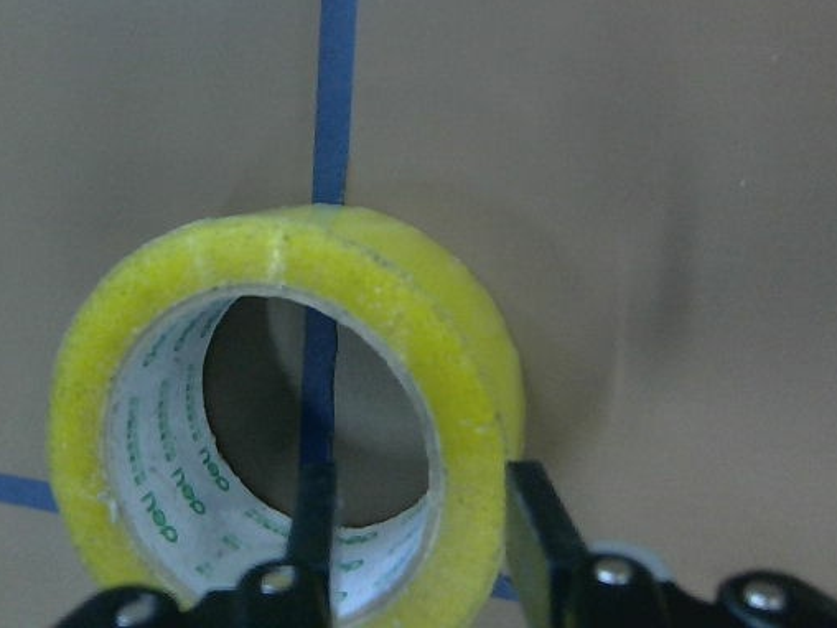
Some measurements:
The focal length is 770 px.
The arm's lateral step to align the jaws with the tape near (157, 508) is 64 mm left.
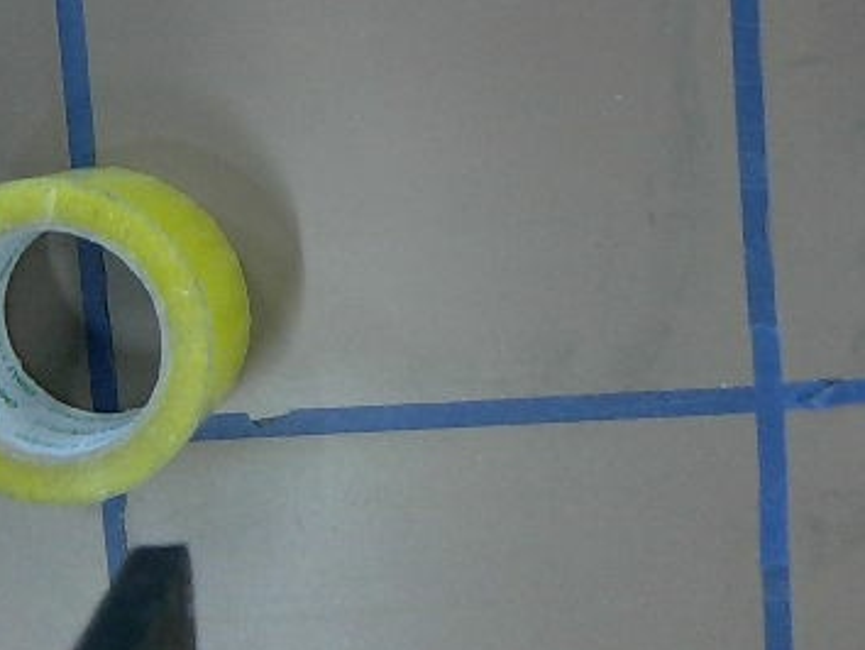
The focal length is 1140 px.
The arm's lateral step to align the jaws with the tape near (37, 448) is 153 mm left.
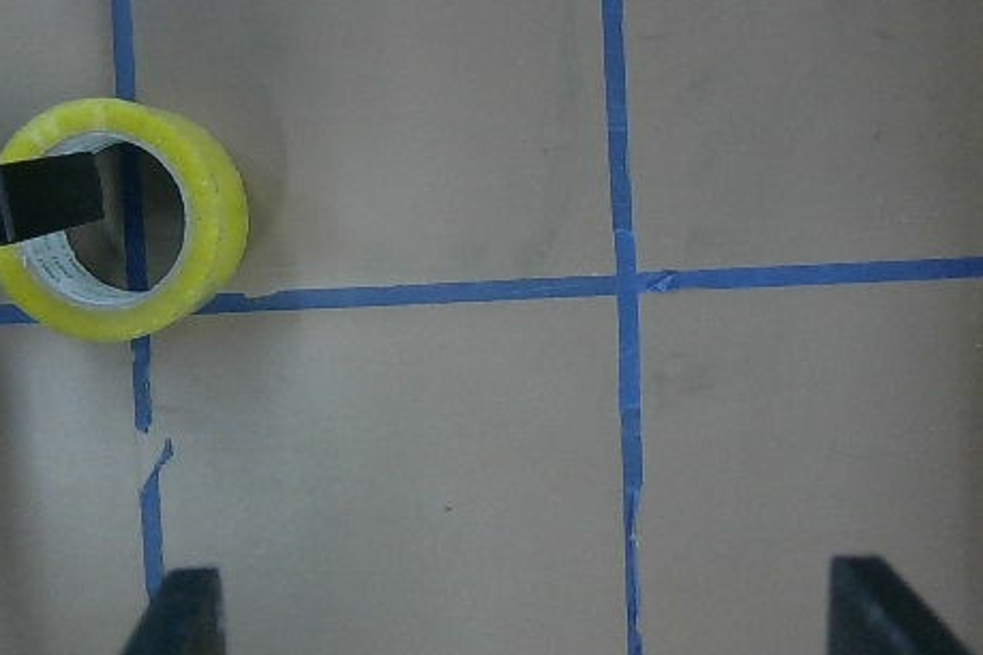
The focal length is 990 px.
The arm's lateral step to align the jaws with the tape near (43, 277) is 197 mm left.
